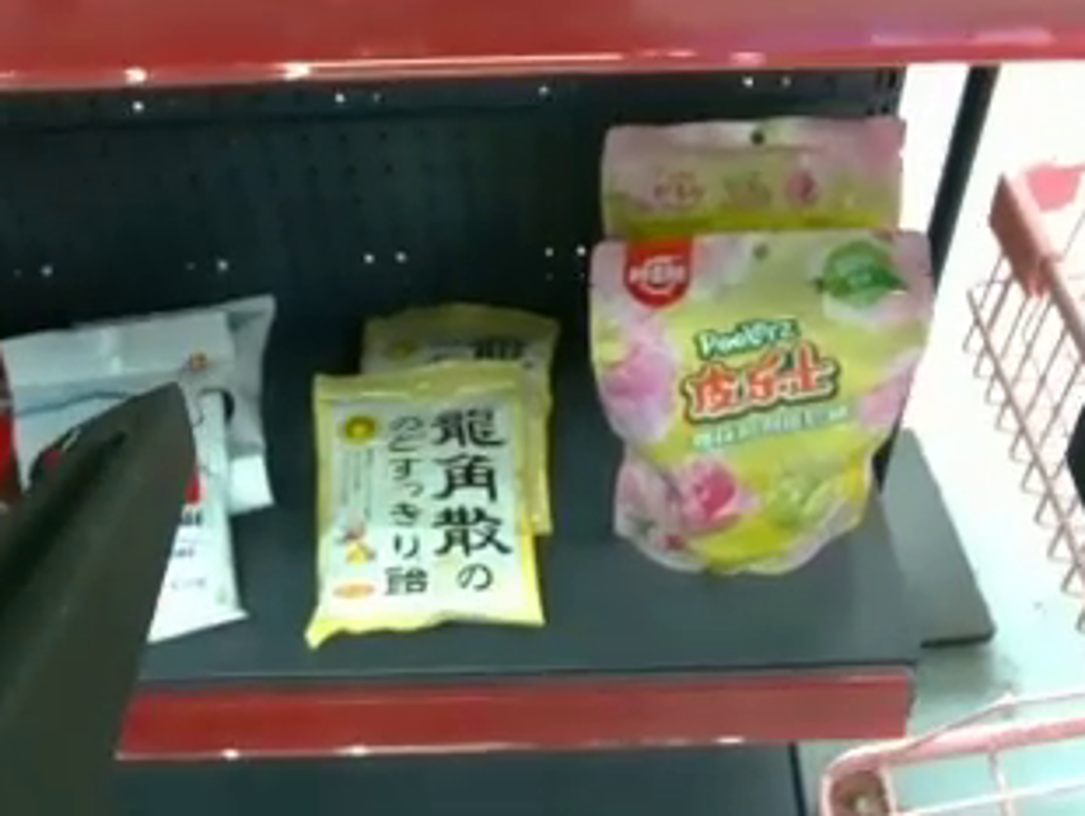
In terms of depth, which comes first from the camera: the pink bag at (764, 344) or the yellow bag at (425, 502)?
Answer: pink bag
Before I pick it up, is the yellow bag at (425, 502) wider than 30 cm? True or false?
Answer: false
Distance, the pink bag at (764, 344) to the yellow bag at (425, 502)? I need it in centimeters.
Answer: 21.8
